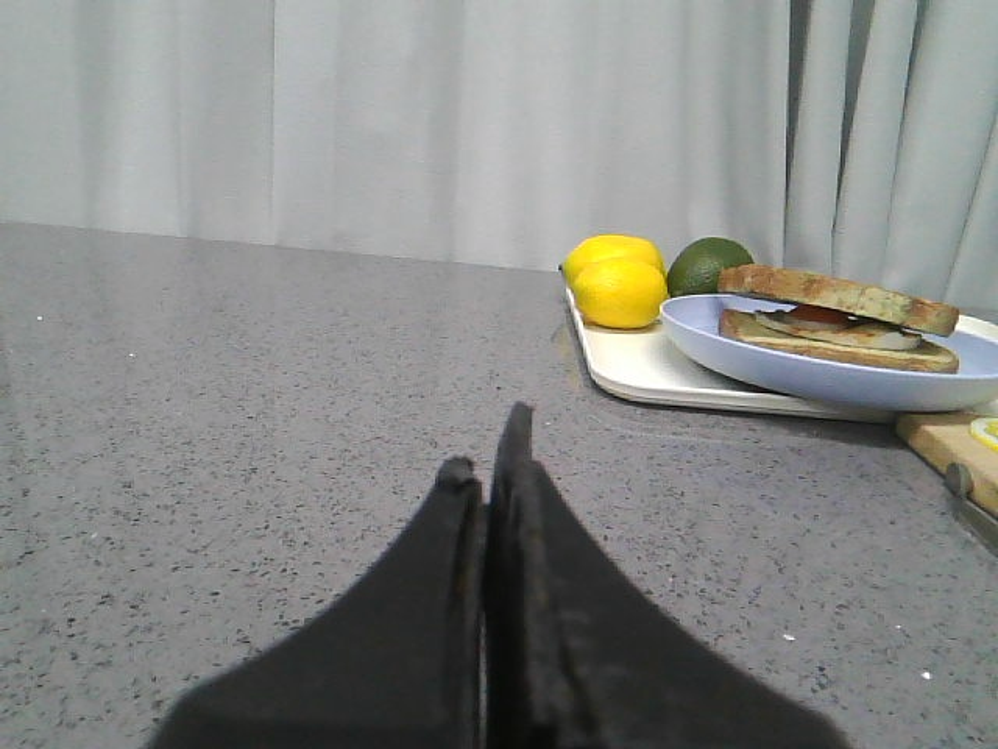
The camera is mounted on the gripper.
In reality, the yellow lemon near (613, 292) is 2.8in wide.
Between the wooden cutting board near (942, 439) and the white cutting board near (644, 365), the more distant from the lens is the white cutting board.
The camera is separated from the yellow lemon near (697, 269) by 25.0in.
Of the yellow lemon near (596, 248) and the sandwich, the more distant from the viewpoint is the yellow lemon.
